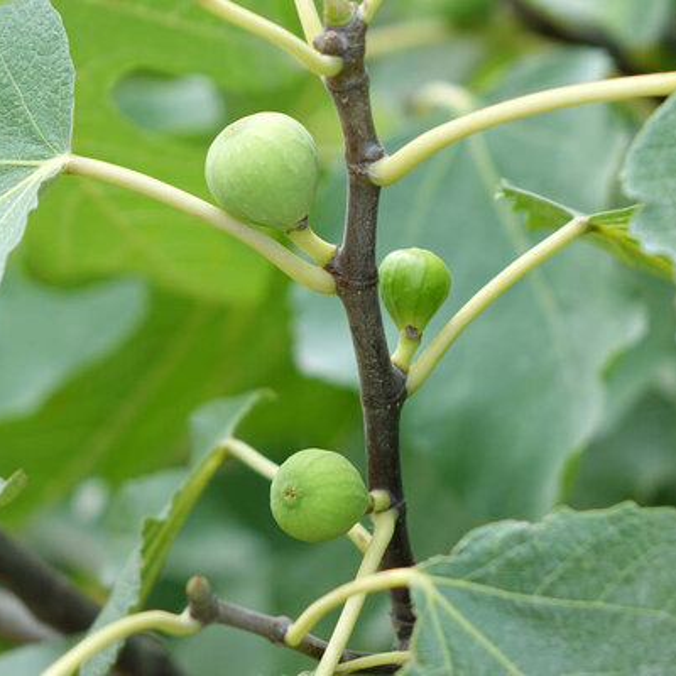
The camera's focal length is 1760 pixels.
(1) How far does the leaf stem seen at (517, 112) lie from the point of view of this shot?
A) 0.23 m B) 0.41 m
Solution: B
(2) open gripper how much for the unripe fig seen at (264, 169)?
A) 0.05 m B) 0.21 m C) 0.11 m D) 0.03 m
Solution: D
